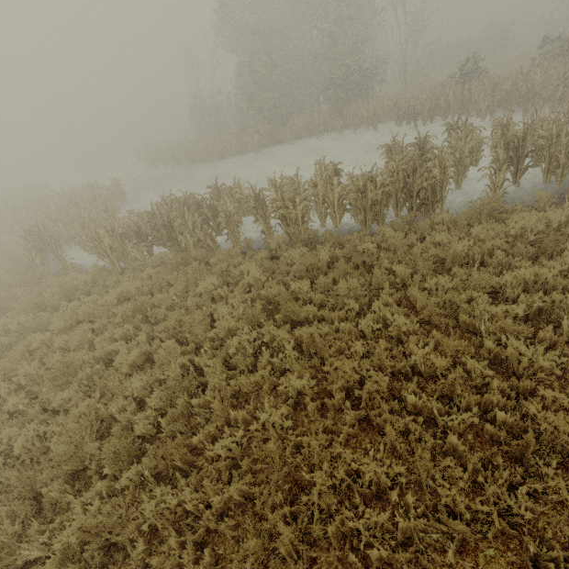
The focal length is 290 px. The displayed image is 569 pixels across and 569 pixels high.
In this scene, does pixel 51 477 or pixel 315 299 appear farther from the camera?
pixel 315 299

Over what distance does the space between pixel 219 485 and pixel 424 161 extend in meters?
10.3

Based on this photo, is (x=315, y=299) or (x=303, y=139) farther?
(x=303, y=139)

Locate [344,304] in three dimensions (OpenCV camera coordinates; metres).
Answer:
(1.35, 0.44, 6.59)

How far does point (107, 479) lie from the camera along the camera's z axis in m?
4.68

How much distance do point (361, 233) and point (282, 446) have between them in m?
6.22

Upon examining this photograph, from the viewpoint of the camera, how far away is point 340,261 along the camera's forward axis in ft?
23.0

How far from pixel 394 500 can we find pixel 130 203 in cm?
2424

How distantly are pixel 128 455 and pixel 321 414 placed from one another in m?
3.34

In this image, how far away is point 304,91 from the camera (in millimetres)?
27991

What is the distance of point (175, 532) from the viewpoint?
13.2ft

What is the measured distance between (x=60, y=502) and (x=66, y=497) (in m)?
0.40

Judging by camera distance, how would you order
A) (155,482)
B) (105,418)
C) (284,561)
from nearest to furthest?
(284,561) → (155,482) → (105,418)

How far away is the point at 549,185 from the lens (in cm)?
878

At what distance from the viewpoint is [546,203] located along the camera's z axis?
294 inches

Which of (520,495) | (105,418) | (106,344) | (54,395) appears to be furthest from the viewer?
(106,344)

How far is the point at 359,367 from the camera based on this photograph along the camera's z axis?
5176 mm

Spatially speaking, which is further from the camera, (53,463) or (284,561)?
(53,463)

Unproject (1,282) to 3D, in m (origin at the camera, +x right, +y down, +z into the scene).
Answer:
(-12.99, -0.11, 13.61)

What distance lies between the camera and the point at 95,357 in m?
7.25

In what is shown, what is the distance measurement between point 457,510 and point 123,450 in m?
4.88

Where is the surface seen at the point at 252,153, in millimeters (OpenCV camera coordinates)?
(-2767, -11489, 25753)
